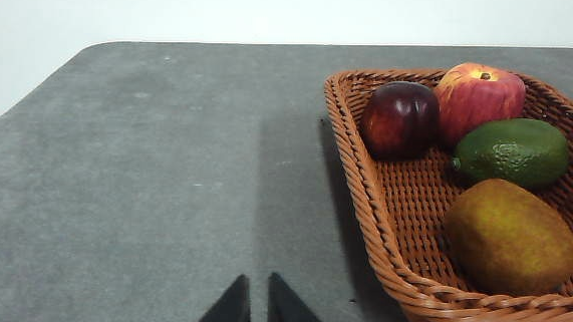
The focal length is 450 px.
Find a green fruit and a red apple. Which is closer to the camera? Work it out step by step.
Green fruit: pixel (511, 242), depth ≈ 24.4 cm
Red apple: pixel (476, 94), depth ≈ 35.8 cm
Depths: 24.4 < 35.8
Closer: green fruit
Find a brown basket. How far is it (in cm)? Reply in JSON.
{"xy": [402, 200], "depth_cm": 34.3}
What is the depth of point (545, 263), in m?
0.236
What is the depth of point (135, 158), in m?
0.414
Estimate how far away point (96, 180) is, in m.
0.384
